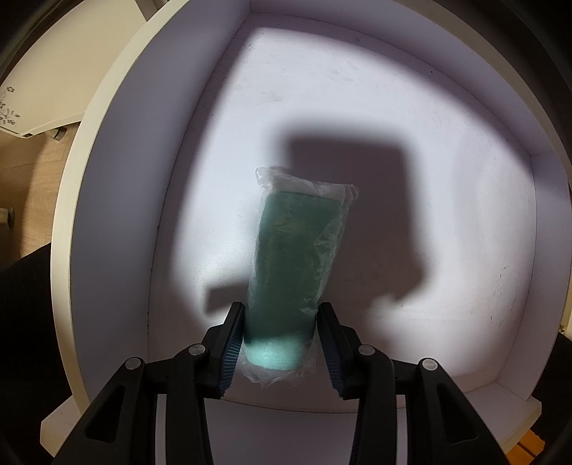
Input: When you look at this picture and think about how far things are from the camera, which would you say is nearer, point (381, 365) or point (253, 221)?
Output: point (381, 365)
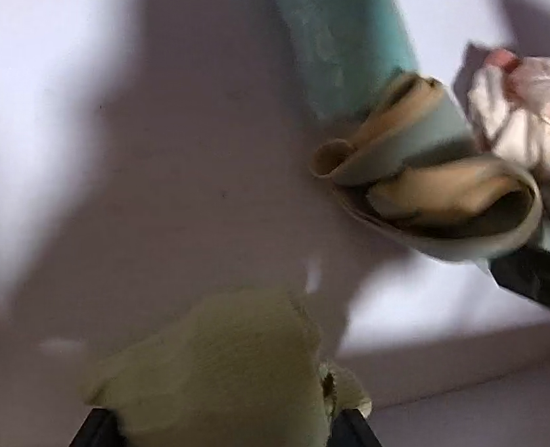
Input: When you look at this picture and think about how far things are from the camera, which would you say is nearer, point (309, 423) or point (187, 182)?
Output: point (309, 423)
